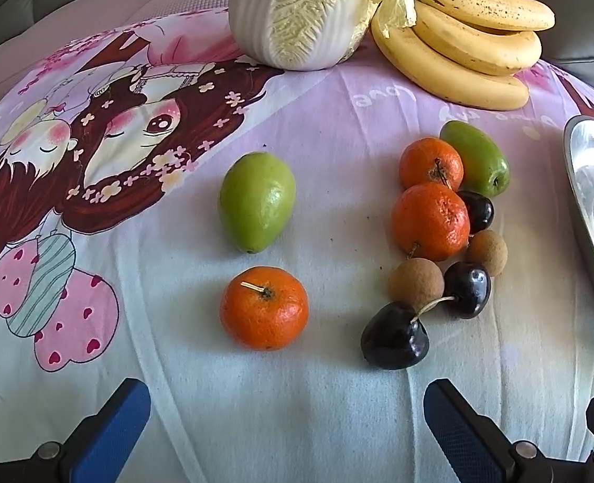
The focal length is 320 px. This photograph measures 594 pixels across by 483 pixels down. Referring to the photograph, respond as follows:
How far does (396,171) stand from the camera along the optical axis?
0.189m

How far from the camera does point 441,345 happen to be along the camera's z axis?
13.8 cm

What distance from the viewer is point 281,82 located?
0.241m

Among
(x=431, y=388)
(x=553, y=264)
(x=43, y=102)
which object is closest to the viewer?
(x=431, y=388)

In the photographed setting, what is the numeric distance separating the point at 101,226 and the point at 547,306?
0.914 feet

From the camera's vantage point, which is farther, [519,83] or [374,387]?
[519,83]

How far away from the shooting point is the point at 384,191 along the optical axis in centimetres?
18.3

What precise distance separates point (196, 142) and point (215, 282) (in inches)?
4.20

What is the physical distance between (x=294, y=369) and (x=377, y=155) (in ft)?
0.450

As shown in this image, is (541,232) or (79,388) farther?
(541,232)

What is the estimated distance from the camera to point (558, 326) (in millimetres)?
138

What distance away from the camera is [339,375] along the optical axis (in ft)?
0.436

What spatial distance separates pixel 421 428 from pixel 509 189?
0.166m

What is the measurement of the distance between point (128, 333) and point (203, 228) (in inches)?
2.77

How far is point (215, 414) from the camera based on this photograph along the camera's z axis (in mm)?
125

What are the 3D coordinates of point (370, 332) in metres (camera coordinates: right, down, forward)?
(0.032, 0.038, 0.130)

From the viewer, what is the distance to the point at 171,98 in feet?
0.761

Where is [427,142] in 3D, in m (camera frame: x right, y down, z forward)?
(0.073, -0.058, 0.167)

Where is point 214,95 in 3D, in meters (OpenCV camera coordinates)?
(-0.064, -0.118, 0.232)

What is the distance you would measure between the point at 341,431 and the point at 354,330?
47 millimetres

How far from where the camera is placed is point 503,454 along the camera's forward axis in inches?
2.18

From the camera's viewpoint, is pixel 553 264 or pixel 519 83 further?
pixel 519 83

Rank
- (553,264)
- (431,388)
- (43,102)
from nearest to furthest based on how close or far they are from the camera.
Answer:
1. (431,388)
2. (553,264)
3. (43,102)
